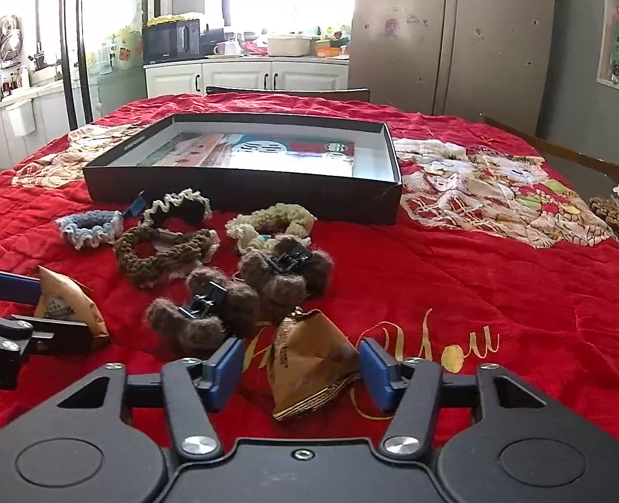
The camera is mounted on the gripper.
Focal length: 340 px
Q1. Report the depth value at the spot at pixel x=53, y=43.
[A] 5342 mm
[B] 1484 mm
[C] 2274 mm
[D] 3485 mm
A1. [C]

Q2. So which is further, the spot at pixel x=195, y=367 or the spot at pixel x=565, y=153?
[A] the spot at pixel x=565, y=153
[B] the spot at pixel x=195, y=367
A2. [A]

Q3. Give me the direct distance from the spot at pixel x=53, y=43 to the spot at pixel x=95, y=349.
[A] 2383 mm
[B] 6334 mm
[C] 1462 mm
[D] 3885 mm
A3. [D]

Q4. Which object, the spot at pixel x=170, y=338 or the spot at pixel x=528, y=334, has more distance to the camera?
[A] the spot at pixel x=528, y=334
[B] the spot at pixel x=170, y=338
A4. [A]

